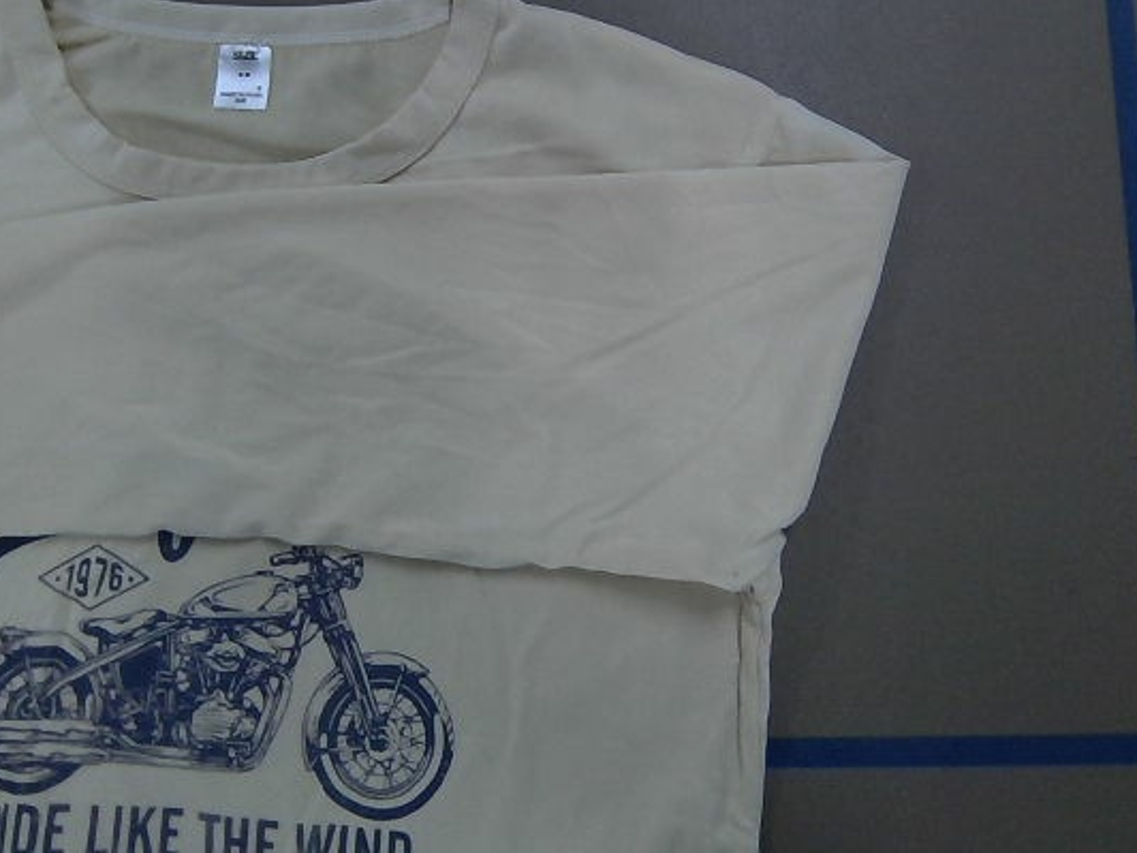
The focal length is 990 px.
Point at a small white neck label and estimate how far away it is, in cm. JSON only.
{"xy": [242, 63], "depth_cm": 38.0}
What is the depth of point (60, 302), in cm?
37.1
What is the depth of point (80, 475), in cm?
35.8
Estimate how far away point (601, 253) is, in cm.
35.9
